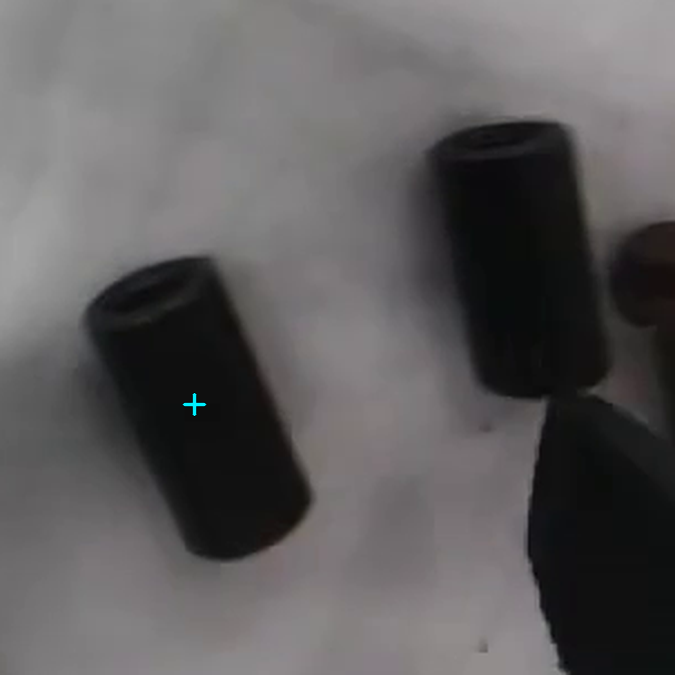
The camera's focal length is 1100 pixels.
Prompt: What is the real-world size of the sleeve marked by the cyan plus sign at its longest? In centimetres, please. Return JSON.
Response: {"answer_cm": 3.7}

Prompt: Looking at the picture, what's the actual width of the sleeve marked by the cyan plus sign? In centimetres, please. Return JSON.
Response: {"answer_cm": 1.8}

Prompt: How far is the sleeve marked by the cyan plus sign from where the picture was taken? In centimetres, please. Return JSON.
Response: {"answer_cm": 12.9}

